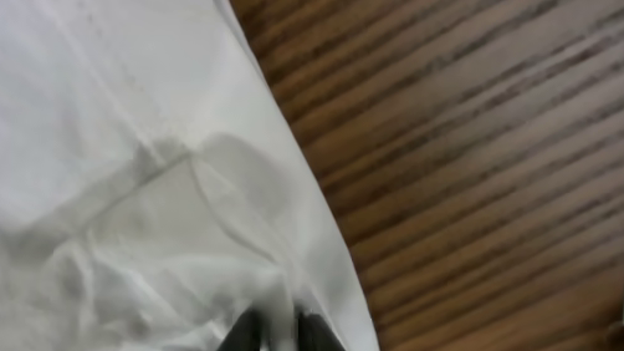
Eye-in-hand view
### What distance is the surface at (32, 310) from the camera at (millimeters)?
88 mm

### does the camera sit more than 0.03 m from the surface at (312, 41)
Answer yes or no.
yes

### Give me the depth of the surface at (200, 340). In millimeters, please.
97 mm

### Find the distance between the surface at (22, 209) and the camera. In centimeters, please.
7.7 cm

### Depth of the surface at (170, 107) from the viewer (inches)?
2.9 in

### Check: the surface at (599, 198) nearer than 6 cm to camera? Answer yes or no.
no

